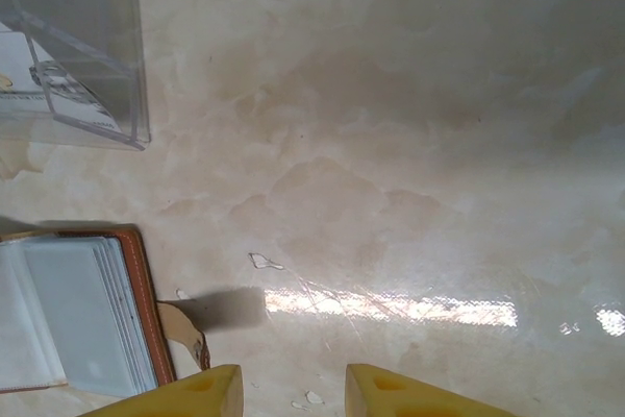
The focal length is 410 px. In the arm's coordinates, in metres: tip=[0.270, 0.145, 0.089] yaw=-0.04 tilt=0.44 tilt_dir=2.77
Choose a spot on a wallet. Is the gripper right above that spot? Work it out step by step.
Wallet: pixel (58, 308)
Going straight down, the gripper lands at: (374, 260)
Offset right in the picture: about -0.172 m
Offset up in the picture: about -0.051 m
Picture right, in the arm's axes = (cos(yaw), sin(yaw)) = (cos(-0.04), sin(-0.04)) = (0.999, -0.040)
Picture up, in the arm's axes = (-sin(yaw), cos(yaw)) = (0.040, 0.999)
Move = offset right * picture right + offset up * picture up = -0.172 * (0.999, -0.040) + (-0.051) * (0.040, 0.999) = (-0.174, -0.044) m
New position = tip + move = (0.270, 0.145) + (-0.174, -0.044) = (0.096, 0.101) m
Length of the move = sqrt((-0.174)^2 + (-0.044)^2) = 0.179 m
Lined up (within 0.02 m)? 0.179 >= 0.02, so no
